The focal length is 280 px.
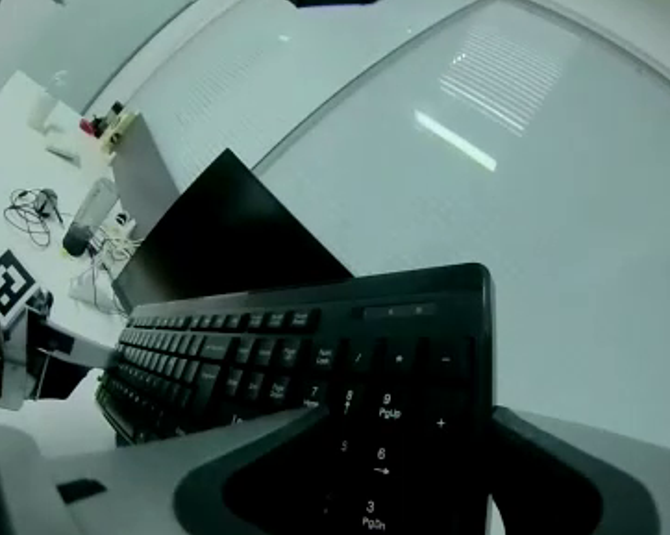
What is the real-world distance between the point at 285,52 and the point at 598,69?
1.11 meters

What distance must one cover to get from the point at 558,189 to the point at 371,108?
55.5 centimetres

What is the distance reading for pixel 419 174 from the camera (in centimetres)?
63.7

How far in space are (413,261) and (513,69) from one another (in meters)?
0.68

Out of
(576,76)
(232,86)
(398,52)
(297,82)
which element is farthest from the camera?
(232,86)

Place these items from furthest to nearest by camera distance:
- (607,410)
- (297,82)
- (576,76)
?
(297,82), (576,76), (607,410)

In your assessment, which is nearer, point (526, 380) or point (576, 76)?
point (526, 380)

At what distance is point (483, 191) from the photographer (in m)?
0.57

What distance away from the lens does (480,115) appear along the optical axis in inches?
24.40

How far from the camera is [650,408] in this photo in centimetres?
30.1

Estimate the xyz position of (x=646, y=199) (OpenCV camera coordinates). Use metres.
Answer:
(0.724, -0.180, 0.399)

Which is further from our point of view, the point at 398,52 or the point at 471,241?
the point at 398,52

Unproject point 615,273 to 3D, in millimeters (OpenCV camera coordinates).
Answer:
(583, 7, 404)

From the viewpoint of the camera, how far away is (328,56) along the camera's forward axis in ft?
2.88

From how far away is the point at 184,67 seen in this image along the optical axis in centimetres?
128.1

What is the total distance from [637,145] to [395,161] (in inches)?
26.36

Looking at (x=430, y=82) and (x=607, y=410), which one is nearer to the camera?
(x=607, y=410)

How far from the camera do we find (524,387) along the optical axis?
1.420ft

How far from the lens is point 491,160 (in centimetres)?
57.8

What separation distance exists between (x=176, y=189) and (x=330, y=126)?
1.819 ft

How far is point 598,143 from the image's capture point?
18.78 inches

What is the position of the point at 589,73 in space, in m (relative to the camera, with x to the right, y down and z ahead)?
(0.725, -0.622, 0.526)

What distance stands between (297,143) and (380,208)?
1.161 ft
